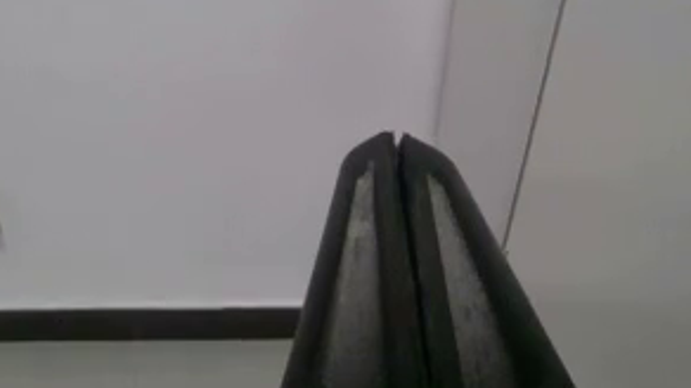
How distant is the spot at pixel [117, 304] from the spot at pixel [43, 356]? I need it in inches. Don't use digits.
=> five inches
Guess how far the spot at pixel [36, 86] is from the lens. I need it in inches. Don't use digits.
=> thirty inches
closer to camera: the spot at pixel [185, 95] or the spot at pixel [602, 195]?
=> the spot at pixel [602, 195]
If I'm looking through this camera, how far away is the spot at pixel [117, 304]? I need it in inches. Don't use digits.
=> thirty-eight inches
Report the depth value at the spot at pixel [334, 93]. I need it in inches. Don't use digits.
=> thirty inches
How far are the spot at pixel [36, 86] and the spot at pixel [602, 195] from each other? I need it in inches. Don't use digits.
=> twenty-one inches
